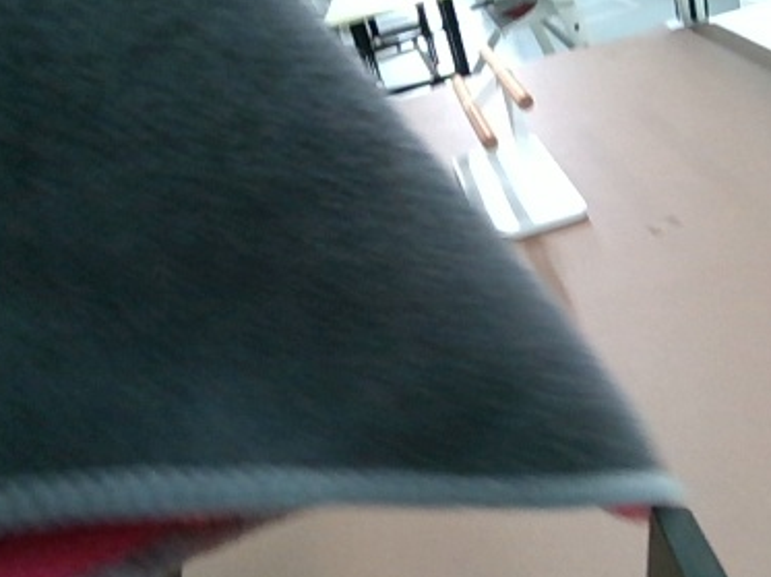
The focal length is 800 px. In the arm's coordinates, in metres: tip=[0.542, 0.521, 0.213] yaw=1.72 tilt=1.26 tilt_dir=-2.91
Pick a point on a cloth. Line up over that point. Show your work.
Cloth: at (118, 147)
Spot straight below the gripper: (421, 522)
Error right in the picture ~ -0.018 m
Error up in the picture ~ -0.013 m, after correcting for the viewing angle (in raw pixels, the point is above the landing spot)
Picture right, in the arm's axes = (cos(yaw), sin(yaw)) = (cos(1.72), sin(1.72)) = (-0.149, 0.989)
Picture up, in the arm's axes = (-sin(yaw), cos(yaw)) = (-0.989, -0.149)
Move = error right * picture right + error up * picture up = -0.018 * (-0.149, 0.989) + (-0.013) * (-0.989, -0.149) = (0.016, -0.016) m
Target = tip + move = (0.542, 0.521) + (0.016, -0.016) = (0.558, 0.505) m
Distance to move = sqrt(0.016**2 + (-0.016)**2) = 0.023 m
Lined up before moving (within 0.02 m)? 0.023 >= 0.02, so no
